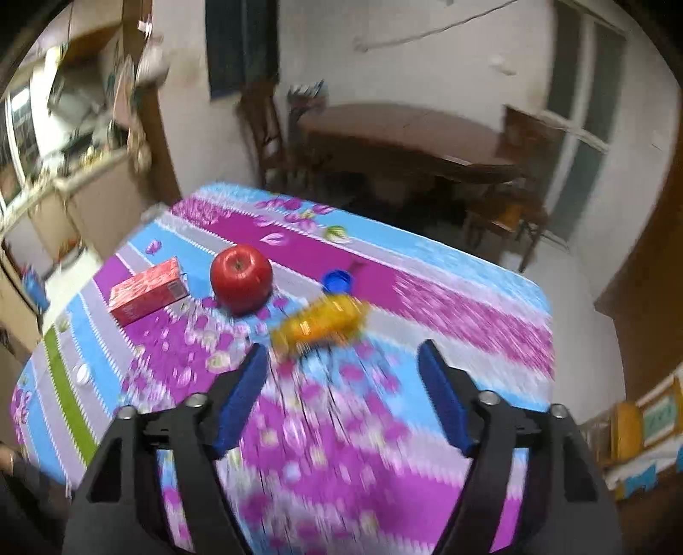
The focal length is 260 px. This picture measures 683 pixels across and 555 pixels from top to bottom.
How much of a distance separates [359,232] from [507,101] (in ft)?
5.703

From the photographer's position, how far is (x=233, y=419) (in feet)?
0.239

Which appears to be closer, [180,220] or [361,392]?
[361,392]

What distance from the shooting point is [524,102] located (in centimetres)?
111.5

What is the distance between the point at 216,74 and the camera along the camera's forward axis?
1.089 metres

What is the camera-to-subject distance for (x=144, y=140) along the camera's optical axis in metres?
0.942

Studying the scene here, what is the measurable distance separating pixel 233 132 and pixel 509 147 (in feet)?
5.471

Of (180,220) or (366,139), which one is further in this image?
(366,139)

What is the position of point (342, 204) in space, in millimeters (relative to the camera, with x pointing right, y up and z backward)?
(-6, 471, -1533)

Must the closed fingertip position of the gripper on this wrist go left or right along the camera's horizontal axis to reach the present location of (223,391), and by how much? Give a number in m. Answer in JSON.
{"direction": "left", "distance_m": 0.043}

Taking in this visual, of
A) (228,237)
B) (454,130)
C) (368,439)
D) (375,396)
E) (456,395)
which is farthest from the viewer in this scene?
(454,130)

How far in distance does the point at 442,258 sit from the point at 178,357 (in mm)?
397

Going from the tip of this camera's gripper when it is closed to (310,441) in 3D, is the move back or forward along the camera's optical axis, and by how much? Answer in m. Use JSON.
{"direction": "forward", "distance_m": 0.083}

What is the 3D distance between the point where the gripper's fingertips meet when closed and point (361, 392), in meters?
0.142

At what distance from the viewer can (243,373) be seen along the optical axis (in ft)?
0.293

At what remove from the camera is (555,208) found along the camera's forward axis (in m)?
1.514

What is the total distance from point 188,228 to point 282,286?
266mm

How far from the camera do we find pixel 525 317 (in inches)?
12.13

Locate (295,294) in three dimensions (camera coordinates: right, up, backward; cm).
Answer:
(-6.3, -1.5, -33.4)

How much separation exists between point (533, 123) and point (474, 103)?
1.462ft

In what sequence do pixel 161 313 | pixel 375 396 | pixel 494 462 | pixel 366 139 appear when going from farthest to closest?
pixel 366 139 → pixel 161 313 → pixel 375 396 → pixel 494 462

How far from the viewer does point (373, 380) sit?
258mm

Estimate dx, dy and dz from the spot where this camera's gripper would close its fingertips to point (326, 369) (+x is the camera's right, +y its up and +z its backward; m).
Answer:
(-0.020, -0.055, -0.136)

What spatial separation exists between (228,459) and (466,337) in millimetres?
298

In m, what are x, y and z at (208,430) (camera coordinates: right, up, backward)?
(-0.040, -0.044, -0.061)

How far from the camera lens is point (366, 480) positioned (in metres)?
0.186

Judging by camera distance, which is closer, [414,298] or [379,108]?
[414,298]
